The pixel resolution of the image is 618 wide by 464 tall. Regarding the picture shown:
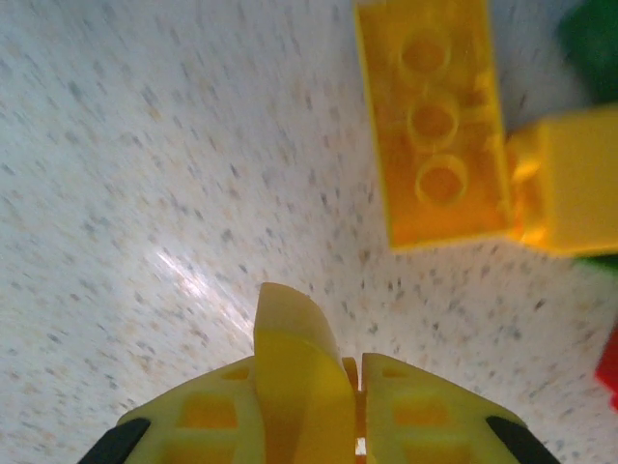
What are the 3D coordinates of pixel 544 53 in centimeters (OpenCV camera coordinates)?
(6.8, -5.3, 10.9)

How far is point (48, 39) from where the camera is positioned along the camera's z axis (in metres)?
0.129

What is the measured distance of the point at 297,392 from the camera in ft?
0.229

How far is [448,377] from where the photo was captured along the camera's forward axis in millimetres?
126

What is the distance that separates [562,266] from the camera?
11.6cm

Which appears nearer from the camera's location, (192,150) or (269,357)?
(269,357)

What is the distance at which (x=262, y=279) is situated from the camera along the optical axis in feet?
0.426

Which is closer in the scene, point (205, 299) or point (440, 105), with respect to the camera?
point (440, 105)

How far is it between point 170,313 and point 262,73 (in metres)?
0.089

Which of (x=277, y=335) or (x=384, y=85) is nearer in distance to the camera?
(x=277, y=335)

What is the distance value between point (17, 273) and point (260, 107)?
0.112 meters

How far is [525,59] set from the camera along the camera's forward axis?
0.109 meters

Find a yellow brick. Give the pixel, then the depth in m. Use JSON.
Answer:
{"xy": [291, 330], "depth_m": 0.071}

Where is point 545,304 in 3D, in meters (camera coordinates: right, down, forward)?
(0.074, 0.021, 0.118)

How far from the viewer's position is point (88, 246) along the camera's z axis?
13.7 cm

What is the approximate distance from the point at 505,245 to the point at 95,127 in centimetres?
14.3

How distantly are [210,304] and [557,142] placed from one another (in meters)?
0.113

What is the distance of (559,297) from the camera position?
0.385 ft
